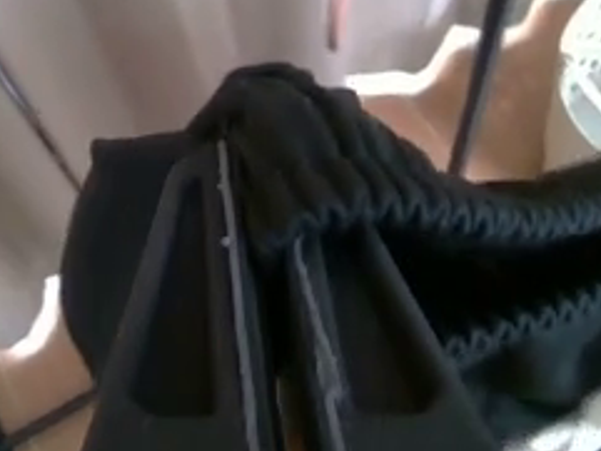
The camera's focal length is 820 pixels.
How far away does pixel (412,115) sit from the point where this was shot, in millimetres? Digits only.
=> 1503
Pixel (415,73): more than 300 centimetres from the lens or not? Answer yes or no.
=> No
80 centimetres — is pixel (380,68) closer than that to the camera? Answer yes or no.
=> No
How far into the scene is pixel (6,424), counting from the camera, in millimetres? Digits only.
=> 1298
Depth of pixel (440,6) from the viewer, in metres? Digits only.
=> 1.344
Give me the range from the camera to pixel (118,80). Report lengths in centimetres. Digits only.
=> 105.6
